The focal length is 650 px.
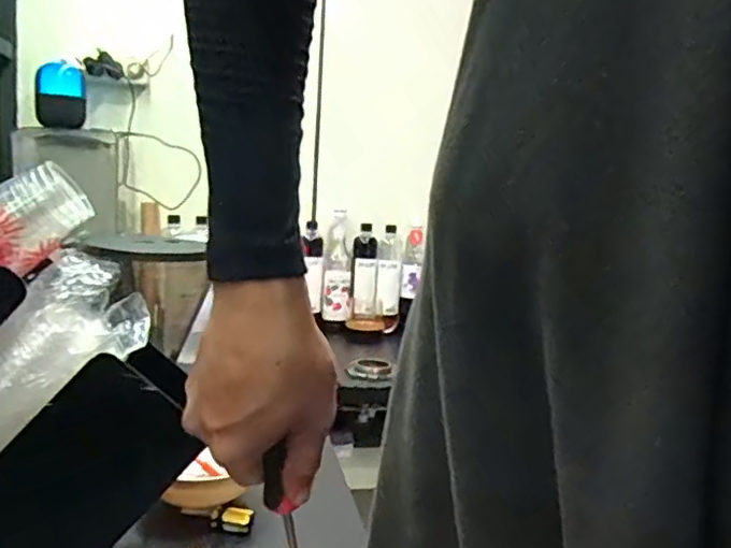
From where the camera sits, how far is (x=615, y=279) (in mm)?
178

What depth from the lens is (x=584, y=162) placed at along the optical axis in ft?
0.589

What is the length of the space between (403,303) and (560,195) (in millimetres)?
1580

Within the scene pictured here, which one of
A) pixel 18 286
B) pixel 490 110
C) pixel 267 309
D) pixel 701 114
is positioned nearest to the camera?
pixel 701 114

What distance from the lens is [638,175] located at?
0.547 feet

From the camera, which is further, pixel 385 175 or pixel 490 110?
pixel 385 175

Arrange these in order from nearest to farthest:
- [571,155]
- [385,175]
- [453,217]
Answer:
[571,155], [453,217], [385,175]

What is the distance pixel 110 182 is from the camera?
144.0 centimetres

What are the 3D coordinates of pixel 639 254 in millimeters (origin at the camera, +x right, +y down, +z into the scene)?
(72, -5, 171)

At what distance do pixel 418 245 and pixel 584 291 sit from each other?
158.6 cm

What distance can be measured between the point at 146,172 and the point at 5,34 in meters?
0.447

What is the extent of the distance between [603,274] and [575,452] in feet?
0.201

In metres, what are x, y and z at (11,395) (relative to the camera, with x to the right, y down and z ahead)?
(-0.292, 0.101, 0.534)

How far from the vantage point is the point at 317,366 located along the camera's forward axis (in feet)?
1.116

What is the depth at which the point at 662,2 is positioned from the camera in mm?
157

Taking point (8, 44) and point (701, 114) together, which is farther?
point (8, 44)

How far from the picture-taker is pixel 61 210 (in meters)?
0.562

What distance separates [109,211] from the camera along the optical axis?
1.473 meters

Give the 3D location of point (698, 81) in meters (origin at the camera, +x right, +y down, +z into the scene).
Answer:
(0.078, -0.045, 0.151)

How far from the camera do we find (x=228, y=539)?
67.0cm

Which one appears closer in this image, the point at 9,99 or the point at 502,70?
the point at 502,70

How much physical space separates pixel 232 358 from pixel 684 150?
0.768 feet

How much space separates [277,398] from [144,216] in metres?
1.332
